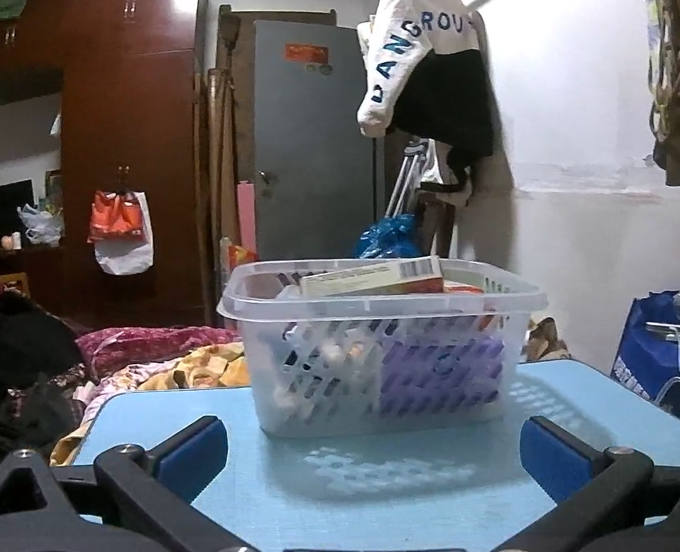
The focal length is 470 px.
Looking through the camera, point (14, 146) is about 248 centimeters away.
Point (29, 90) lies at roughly 229 centimeters from the camera.
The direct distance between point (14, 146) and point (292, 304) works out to 316 centimeters.
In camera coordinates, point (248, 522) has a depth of 28 centimeters.
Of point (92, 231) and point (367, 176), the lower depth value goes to point (92, 231).
